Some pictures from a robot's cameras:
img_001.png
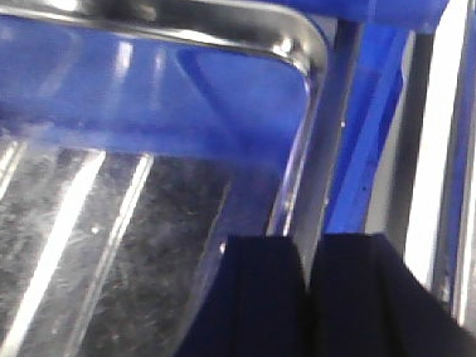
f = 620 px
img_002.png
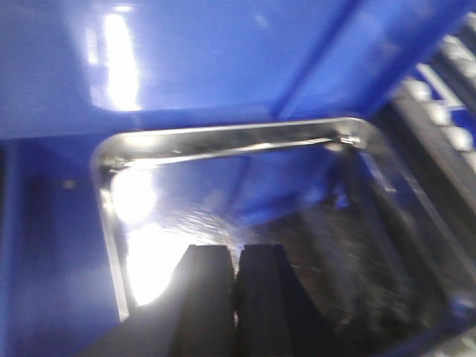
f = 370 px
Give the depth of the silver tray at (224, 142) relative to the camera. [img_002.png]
Looks like 14.4 inches.
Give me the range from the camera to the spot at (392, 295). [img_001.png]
The spot at (392, 295) sits about 3.6 inches away.
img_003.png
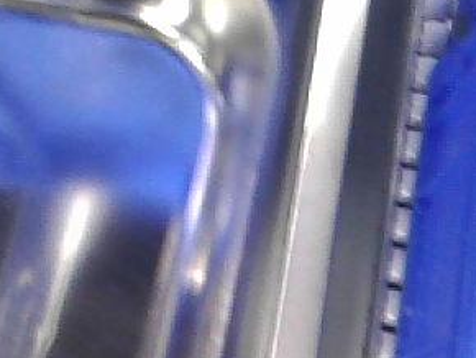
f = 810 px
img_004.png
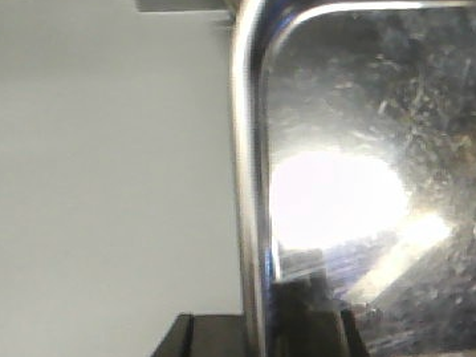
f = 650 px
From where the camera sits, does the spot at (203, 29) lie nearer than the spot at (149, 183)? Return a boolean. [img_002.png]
True
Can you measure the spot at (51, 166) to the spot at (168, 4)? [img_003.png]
roughly 2.5 inches
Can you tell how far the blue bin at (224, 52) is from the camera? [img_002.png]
11.2 inches from the camera.
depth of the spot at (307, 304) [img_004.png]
5.1 inches or so.
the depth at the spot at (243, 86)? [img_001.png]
About 10.0 inches.
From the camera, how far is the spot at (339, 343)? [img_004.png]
4.4 inches, roughly.
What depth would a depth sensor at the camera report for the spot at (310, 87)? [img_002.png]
Close to 14.5 inches.
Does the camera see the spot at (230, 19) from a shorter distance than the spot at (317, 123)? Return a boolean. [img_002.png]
True
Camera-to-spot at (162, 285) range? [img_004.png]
It's 60.4 inches away.
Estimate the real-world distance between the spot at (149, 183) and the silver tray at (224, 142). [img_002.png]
Looks like 3.3 inches.
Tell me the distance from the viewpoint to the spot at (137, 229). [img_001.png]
It's 8.9 inches away.
